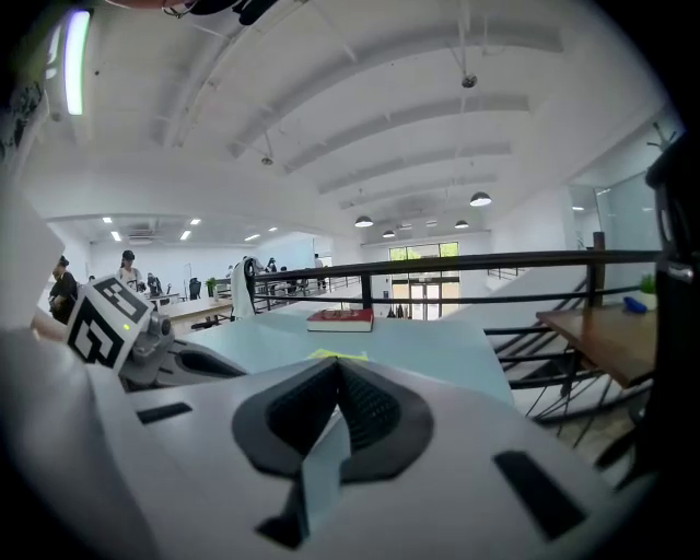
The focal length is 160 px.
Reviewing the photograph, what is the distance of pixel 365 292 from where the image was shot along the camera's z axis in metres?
1.041

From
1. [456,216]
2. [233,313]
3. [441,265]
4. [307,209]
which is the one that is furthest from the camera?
[456,216]

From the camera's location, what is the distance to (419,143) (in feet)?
10.188

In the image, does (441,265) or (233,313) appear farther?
(233,313)

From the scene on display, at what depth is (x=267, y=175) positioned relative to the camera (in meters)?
3.542

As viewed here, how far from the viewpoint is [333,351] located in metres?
0.508

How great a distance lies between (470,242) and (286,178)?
6764 millimetres

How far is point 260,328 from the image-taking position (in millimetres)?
774

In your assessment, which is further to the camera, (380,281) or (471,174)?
(380,281)

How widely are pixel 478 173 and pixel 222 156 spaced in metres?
6.671

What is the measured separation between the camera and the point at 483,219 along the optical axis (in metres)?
5.068

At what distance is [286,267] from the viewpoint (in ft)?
19.439

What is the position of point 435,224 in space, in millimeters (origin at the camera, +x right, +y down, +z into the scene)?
(3575, -2147, 5945)

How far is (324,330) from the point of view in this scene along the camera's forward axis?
2.263 feet

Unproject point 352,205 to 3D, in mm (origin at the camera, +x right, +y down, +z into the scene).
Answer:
(239, -2599, 5548)

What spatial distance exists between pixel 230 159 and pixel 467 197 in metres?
7.285

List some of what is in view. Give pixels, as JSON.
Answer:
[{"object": "yellow book", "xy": [328, 353]}]

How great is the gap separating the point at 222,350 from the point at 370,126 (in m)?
4.080
